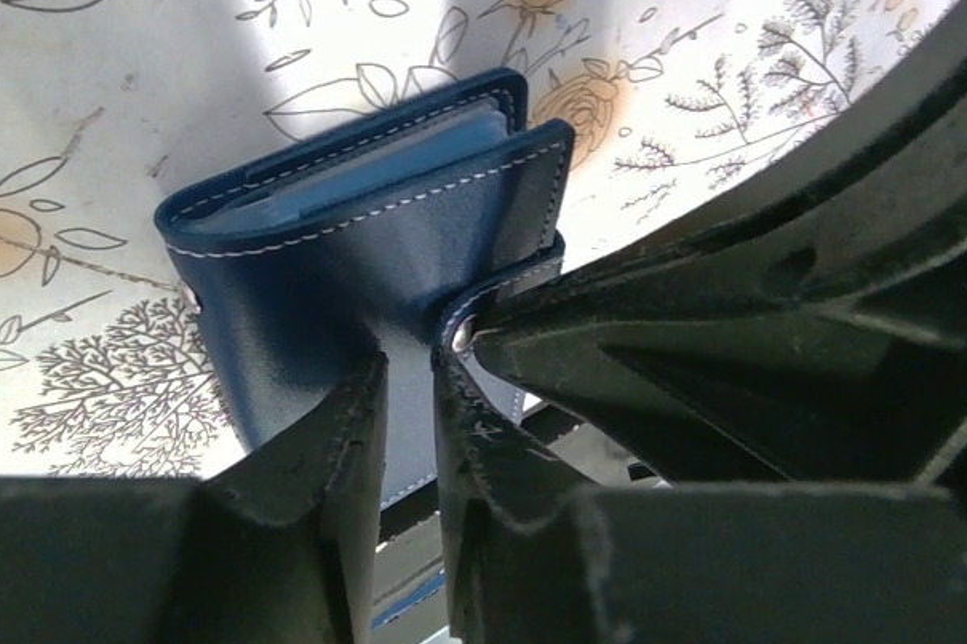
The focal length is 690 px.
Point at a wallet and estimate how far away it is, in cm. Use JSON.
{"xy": [344, 245], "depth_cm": 12.0}
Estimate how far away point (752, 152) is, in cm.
20.7
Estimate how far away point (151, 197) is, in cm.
11.1
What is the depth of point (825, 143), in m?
0.101
